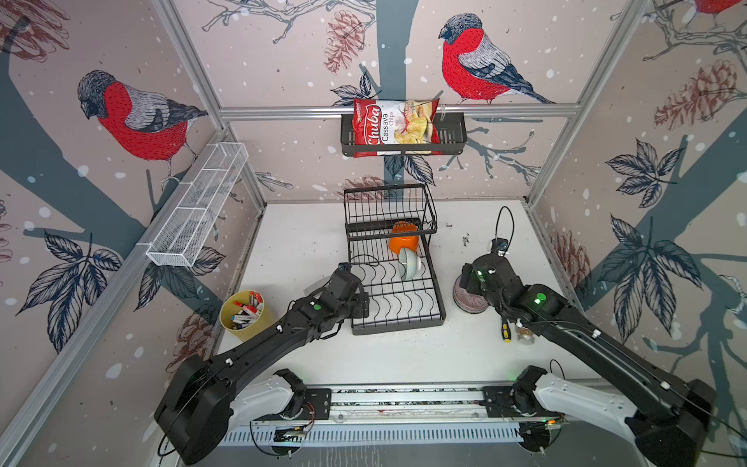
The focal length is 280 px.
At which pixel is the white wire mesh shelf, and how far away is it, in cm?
(213, 178), 87.4 cm
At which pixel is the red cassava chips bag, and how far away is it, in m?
(374, 121), 0.887 m
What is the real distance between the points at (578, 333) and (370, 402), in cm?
55.0
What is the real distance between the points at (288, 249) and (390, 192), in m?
0.490
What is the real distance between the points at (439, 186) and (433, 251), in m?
0.316
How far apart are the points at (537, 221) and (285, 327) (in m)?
1.115
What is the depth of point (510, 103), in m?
0.955
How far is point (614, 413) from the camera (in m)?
0.485
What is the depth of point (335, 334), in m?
0.686
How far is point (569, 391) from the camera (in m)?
0.577
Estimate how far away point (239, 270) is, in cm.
107.4
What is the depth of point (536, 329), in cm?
51.4
